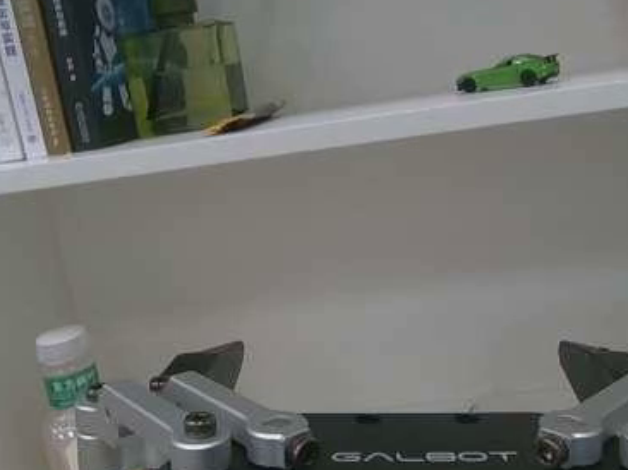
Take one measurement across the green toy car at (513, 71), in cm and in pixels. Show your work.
True span ≈ 7.7 cm
Opposite edges: (461, 77), (560, 67)
Apparent span = √((560 − 461)² + (77 − 67)²) = 100 px
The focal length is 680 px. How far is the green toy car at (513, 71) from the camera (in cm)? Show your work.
Depth = focal length × true span / apparent span = 680 × 7.7 / 100 = 52.4 cm
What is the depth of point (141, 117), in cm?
58.4
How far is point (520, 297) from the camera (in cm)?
72.9
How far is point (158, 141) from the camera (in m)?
0.524
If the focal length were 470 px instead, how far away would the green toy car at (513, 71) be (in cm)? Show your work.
Depth = focal length × true span / apparent span = 470 × 7.7 / 100 = 36.2 cm
